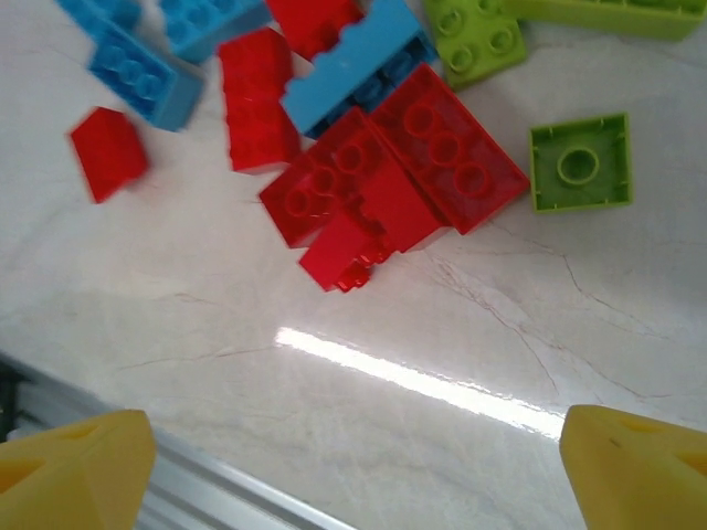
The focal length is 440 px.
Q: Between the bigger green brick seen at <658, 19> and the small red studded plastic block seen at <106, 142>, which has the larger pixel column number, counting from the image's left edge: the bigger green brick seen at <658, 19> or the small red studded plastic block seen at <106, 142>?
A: the bigger green brick
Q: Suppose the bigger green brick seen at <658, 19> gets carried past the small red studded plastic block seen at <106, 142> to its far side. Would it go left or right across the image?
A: left
